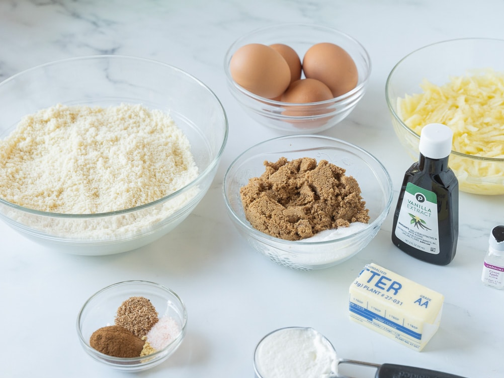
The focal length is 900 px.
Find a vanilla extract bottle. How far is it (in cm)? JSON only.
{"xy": [429, 202], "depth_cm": 71.9}
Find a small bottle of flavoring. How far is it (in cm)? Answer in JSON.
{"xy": [497, 257], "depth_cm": 72.4}
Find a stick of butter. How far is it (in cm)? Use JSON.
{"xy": [395, 306], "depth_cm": 68.3}
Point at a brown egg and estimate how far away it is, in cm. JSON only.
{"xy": [260, 70], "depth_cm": 84.2}
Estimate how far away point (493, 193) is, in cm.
81.4
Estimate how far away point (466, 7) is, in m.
1.098
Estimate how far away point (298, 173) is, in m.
0.781
